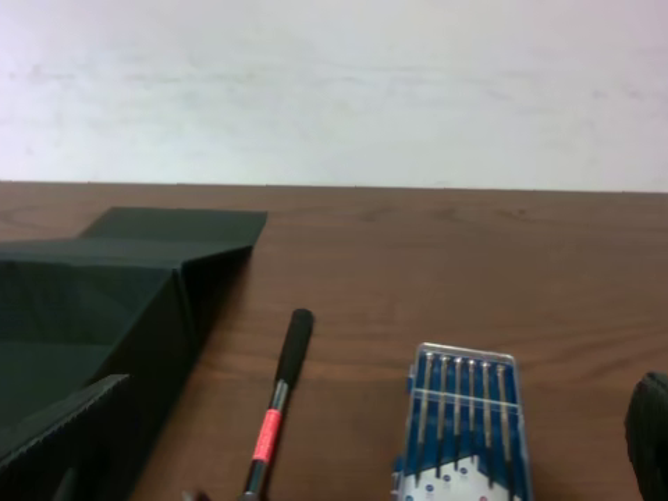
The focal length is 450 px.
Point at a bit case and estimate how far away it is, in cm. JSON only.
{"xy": [464, 466], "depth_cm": 26.4}
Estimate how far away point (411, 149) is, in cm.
60.3
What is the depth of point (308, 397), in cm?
31.0
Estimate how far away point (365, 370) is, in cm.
33.3
